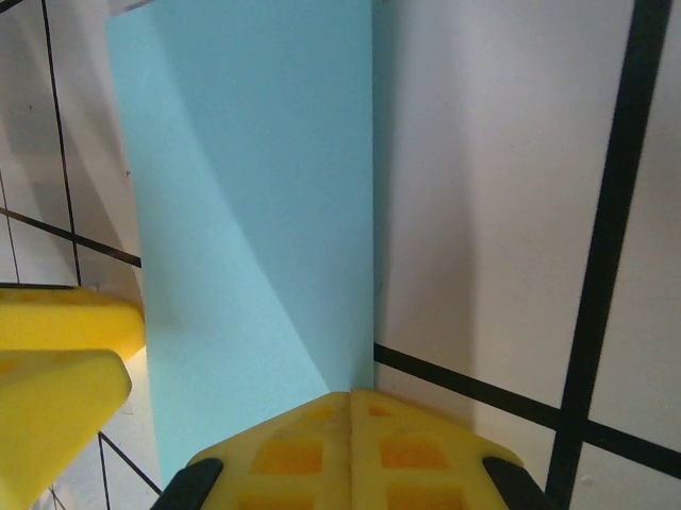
What distance is there between point (172, 337) and point (465, 309)? Measure in m. 0.106 meters
I'd like the distance from the camera to point (248, 472). Measure in m. 0.061 meters
How far does point (465, 309) lie from the point of view of this shot? Measure in m. 0.074 meters
What's the camera's distance to point (335, 415)? Measure in m. 0.078 meters
Is point (300, 279) further back in the scene than point (172, 337)? Answer yes or no. no
